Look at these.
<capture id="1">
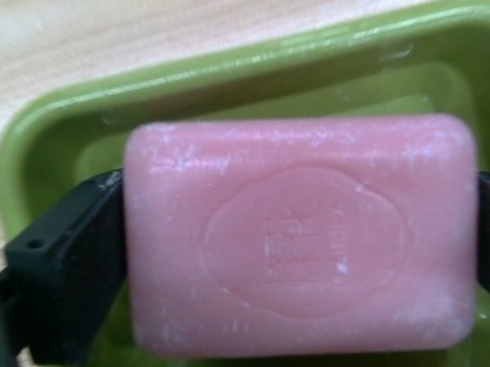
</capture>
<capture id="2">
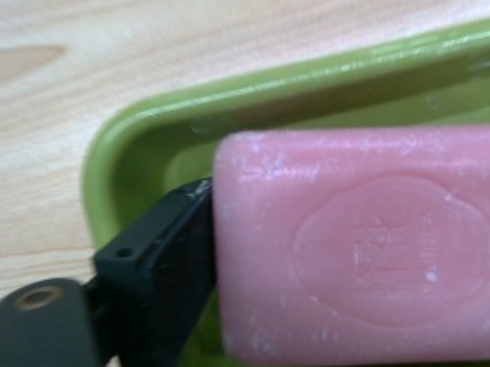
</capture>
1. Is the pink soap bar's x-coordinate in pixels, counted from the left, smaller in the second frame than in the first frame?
No
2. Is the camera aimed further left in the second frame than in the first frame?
Yes
